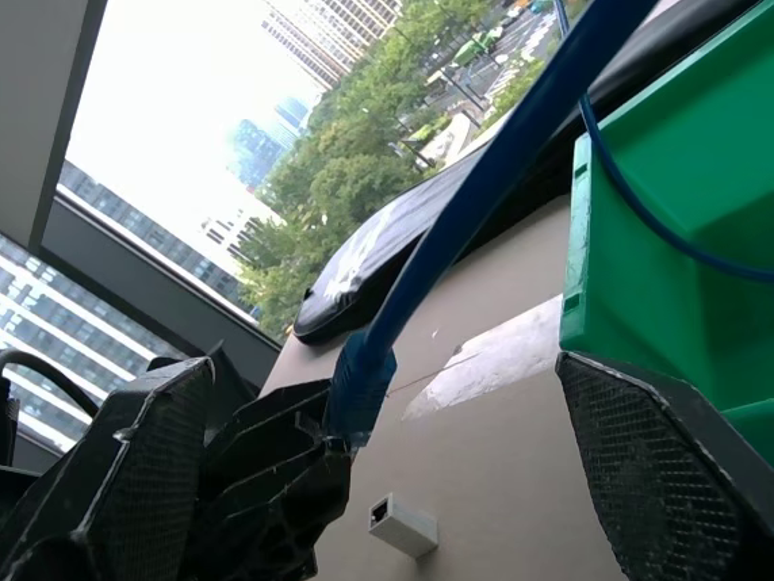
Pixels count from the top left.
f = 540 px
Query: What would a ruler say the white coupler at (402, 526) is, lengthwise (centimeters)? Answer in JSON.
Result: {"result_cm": 4.3}
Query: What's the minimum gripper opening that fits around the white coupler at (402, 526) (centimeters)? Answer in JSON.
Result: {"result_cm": 2.5}
